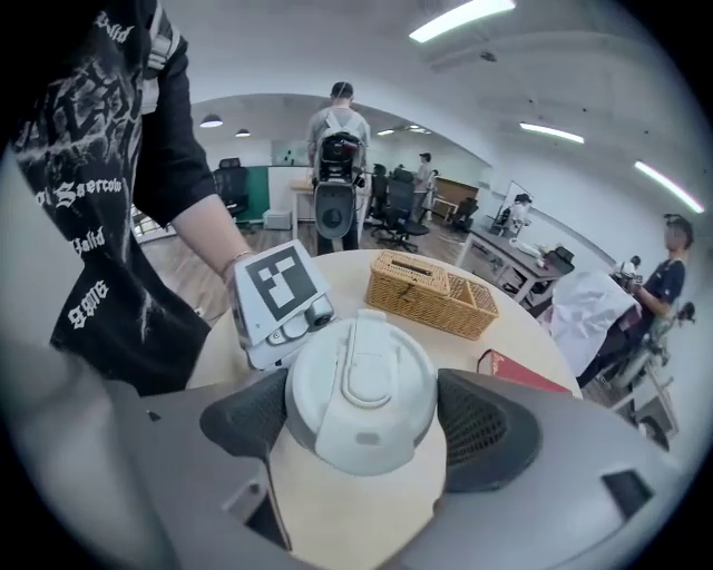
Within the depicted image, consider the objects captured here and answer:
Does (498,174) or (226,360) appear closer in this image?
(226,360)

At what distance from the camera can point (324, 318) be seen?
0.165 meters

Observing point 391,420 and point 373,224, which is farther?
point 373,224

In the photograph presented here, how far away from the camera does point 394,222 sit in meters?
2.242

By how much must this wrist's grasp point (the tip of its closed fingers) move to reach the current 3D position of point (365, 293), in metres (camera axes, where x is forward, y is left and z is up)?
(0.340, -0.022, 0.037)

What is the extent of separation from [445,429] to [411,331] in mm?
307

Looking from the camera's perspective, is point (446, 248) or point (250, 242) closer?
point (250, 242)

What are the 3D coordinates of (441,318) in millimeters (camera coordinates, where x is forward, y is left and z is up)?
(360, -187, -73)

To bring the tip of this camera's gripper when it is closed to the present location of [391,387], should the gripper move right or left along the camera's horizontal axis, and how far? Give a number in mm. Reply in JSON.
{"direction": "right", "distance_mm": 21}

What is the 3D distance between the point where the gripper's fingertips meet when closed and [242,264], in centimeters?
11.2

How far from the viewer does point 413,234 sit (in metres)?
2.094

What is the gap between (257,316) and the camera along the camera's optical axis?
119 millimetres

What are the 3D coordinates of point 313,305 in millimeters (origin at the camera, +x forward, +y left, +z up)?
(159, 45, -18)

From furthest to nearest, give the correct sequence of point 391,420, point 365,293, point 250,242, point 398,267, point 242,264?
point 250,242
point 365,293
point 398,267
point 242,264
point 391,420

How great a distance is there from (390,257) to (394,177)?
224.9cm

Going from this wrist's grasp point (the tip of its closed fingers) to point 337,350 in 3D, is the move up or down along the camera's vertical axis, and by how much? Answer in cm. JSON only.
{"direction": "up", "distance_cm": 2.1}

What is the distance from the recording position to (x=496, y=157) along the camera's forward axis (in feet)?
10.074

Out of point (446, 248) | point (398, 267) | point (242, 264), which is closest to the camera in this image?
point (242, 264)

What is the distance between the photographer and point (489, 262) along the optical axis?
299.5 cm

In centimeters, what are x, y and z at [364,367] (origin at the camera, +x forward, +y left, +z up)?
(7.5, -0.2, -3.8)

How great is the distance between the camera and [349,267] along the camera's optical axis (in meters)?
0.537

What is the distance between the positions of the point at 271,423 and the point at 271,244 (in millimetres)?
2506

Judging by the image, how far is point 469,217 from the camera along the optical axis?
398.9cm

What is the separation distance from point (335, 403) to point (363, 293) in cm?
38.5

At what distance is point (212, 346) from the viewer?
246 millimetres

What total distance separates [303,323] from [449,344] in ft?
1.097

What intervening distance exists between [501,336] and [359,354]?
1.678 ft
